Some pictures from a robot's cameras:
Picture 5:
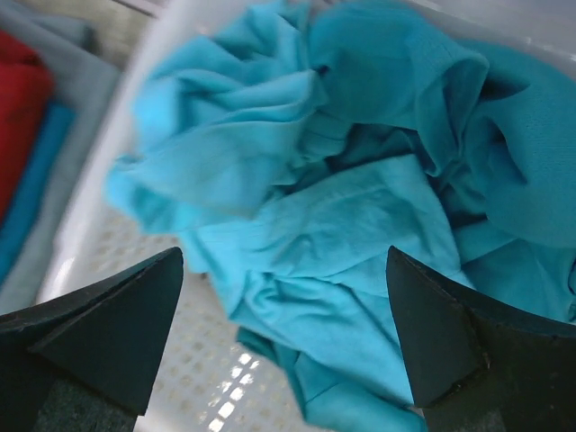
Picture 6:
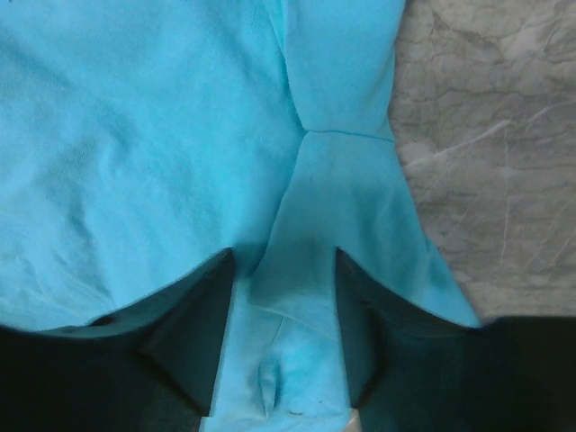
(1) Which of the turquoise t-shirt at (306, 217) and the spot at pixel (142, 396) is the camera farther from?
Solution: the turquoise t-shirt at (306, 217)
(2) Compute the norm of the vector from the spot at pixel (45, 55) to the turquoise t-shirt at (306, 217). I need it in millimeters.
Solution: 125mm
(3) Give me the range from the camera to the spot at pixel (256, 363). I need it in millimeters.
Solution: 181mm
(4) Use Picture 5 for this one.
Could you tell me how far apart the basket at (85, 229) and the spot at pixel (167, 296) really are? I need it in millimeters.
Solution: 101mm
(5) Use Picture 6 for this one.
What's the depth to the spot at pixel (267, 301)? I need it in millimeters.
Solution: 154mm
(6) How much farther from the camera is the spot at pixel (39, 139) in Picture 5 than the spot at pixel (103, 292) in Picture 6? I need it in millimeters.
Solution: 71mm
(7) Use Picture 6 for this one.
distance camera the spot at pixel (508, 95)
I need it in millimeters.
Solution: 140mm
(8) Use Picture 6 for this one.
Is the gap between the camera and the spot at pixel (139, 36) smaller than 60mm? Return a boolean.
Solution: false
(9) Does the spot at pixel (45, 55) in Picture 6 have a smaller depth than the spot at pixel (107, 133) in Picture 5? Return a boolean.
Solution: true
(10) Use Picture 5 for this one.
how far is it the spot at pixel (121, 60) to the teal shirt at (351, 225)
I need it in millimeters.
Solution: 250mm
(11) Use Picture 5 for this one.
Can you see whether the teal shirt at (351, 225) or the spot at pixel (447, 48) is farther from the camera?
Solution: the teal shirt at (351, 225)
